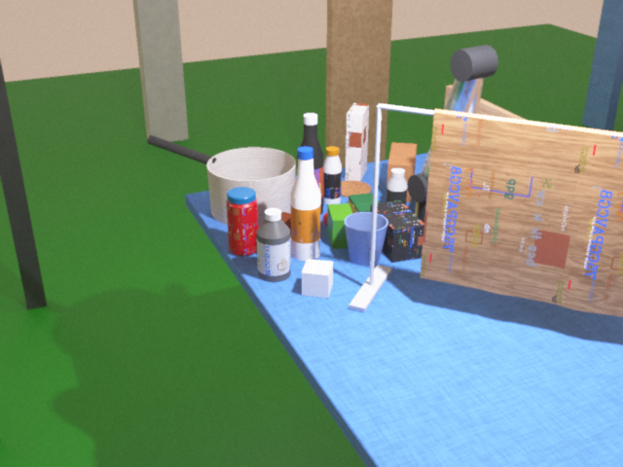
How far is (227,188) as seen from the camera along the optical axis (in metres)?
1.644

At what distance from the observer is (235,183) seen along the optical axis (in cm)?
163.0

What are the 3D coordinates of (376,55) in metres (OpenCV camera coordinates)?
(0.248, -0.680, 2.907)

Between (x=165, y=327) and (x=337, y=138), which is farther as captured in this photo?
(x=337, y=138)

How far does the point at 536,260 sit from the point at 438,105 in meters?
3.938

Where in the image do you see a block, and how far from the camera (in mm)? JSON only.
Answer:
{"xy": [317, 278], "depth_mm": 1407}

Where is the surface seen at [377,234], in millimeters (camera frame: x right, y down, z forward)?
(129, 3, 1491)

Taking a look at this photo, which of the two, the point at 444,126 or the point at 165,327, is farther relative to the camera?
the point at 165,327

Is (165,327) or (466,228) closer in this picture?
(466,228)

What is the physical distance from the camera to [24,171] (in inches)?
159.93

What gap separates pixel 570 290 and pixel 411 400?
34.1 cm

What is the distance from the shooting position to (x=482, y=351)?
1.274m

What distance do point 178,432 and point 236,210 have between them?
1.030 metres

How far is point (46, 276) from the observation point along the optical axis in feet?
10.128

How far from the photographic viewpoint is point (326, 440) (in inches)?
88.53

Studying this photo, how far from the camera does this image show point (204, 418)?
91.78 inches

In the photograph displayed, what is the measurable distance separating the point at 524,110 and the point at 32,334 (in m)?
3.501

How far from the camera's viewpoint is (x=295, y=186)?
1492 millimetres
